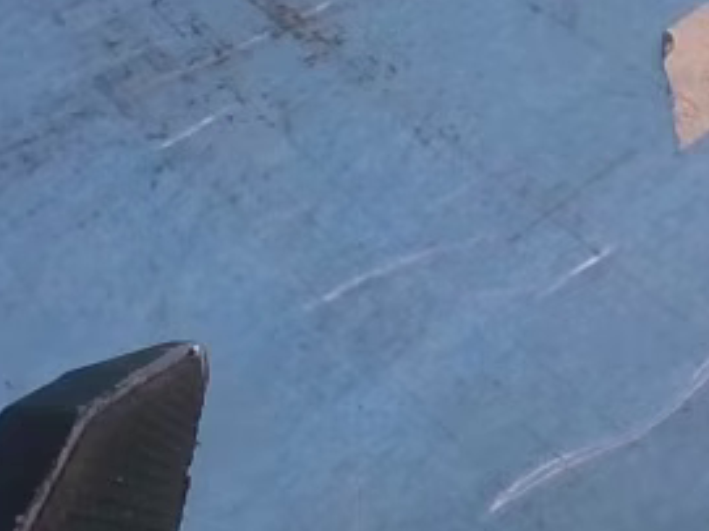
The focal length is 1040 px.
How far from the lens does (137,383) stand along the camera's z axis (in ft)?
0.298

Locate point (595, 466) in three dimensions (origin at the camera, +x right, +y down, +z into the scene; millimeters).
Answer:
(34, 28, 141)

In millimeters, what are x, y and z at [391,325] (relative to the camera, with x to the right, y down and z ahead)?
(6, 10, 163)

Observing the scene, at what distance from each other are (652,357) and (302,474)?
0.178 ft

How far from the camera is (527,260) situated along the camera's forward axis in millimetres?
166

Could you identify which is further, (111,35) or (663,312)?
(111,35)

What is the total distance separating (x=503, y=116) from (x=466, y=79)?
0.013 metres

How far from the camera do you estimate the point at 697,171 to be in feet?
0.560

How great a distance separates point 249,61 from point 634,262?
9.0 cm

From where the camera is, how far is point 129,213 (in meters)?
0.189

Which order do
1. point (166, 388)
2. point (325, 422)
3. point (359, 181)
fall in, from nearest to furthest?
1. point (166, 388)
2. point (325, 422)
3. point (359, 181)

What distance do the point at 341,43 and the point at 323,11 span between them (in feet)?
0.038

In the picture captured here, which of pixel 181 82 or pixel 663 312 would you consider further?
pixel 181 82

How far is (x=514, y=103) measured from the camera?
188 mm

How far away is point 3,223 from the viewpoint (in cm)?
19.3

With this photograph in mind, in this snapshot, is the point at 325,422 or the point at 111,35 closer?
the point at 325,422

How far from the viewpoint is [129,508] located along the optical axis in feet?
0.287

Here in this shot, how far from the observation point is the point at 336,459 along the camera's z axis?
0.150m

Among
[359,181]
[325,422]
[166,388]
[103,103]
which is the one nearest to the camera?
[166,388]

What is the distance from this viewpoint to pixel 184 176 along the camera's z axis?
7.55 inches

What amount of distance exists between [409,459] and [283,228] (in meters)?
0.051

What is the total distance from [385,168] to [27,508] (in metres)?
0.121

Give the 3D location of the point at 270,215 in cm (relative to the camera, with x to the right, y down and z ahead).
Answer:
(-1.4, -0.9, 18.2)
